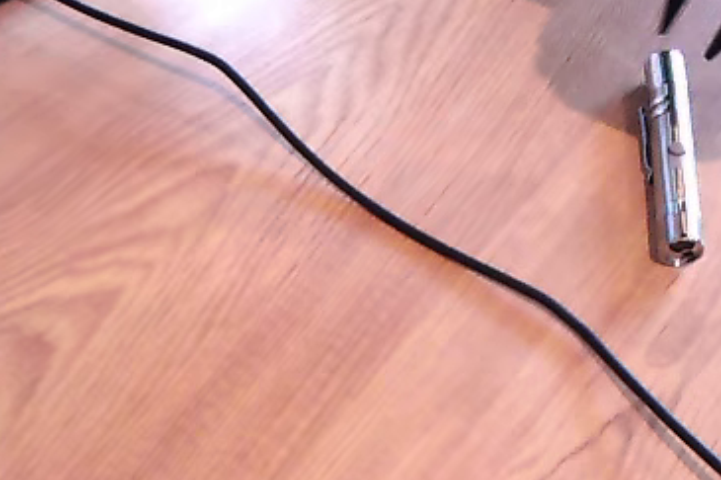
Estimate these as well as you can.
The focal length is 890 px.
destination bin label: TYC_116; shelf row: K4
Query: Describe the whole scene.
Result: A black cable runs diagonally across a reddish-brown surface with a wood look. A shiny silver cylinder with a clip on its side lies at the right, near a shadow. Dark tips poke in at the top right corner, and a bright glare shows near the top.
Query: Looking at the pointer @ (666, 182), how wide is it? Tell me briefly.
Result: I'd put it at 2 cm.
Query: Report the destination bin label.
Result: The destination bin label is TYC_116.
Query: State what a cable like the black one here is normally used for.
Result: It is normally used to carry power or signals between devices.
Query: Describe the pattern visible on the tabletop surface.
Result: Wood grain
